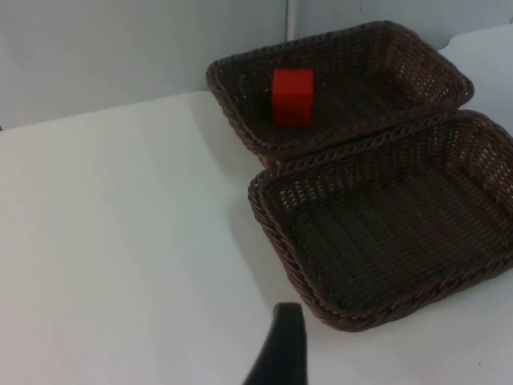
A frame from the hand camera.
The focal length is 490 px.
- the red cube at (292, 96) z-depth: 23 inches.
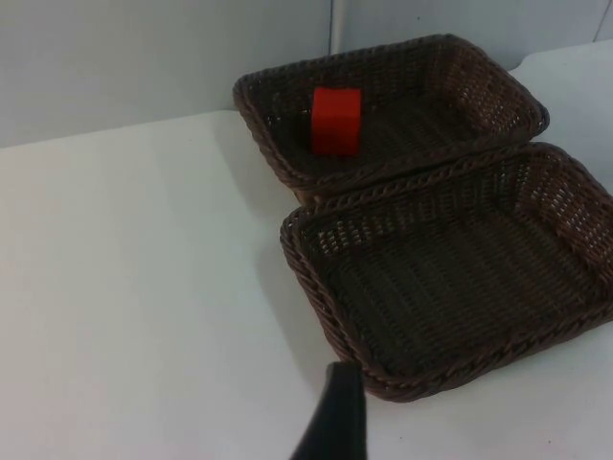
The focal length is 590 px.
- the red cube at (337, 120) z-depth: 23 inches.
